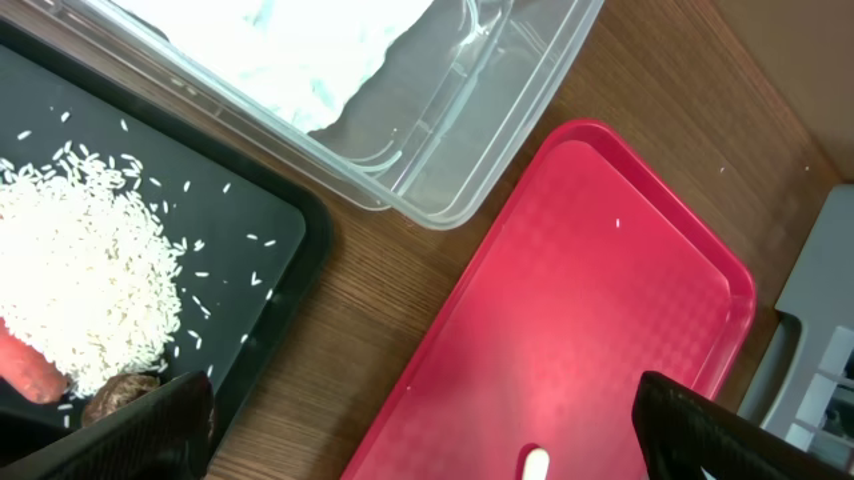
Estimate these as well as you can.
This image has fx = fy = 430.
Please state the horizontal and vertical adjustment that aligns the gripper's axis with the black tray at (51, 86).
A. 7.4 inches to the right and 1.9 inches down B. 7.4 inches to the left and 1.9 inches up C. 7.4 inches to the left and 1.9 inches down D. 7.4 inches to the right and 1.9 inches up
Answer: B.
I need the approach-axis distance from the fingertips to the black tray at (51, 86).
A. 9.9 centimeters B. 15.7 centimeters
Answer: B.
